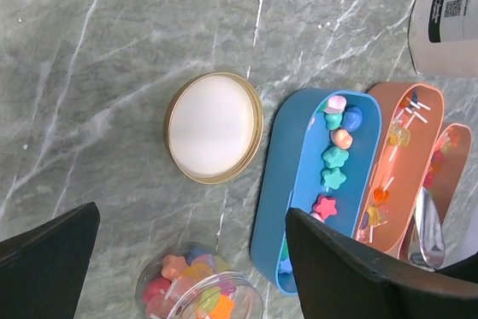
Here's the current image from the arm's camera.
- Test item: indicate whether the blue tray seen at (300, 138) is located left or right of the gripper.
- Right
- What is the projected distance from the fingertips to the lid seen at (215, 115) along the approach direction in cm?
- About 11.7 centimeters
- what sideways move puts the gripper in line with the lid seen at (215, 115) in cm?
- 1.3 centimeters right
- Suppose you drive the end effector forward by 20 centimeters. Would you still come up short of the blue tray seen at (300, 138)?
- Nope
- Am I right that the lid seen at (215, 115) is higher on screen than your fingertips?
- Yep
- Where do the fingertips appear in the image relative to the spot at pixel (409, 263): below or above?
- Above
